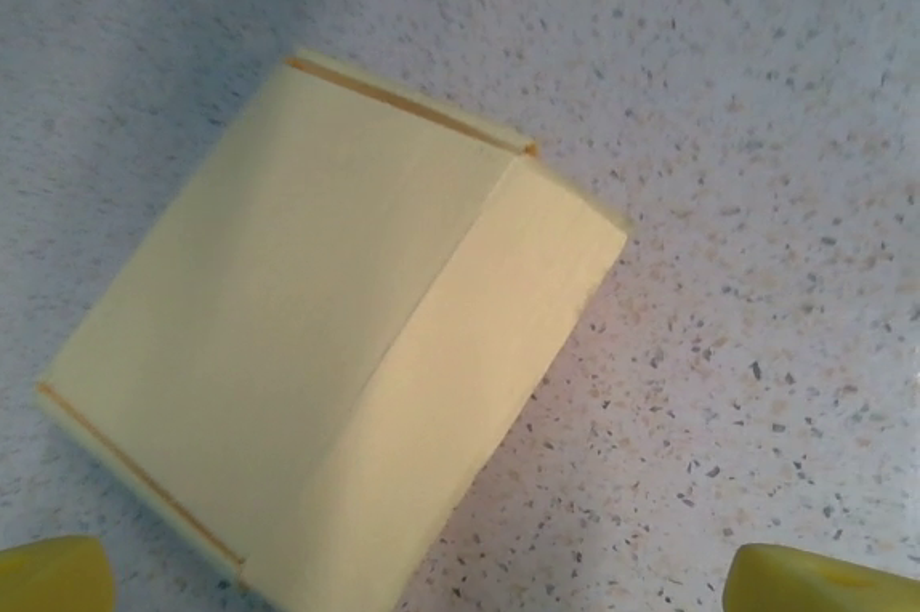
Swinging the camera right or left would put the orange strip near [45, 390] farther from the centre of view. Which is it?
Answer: Right
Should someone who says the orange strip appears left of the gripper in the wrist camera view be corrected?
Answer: No
